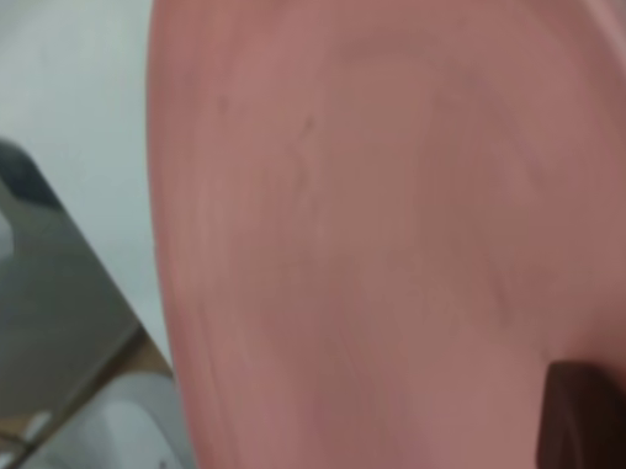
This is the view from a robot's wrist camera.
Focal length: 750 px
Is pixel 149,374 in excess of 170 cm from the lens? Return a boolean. false
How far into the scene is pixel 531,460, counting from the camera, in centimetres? 15.2 cm
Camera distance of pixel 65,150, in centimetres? 36.3 cm
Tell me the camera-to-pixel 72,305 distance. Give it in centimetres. 110.0 cm
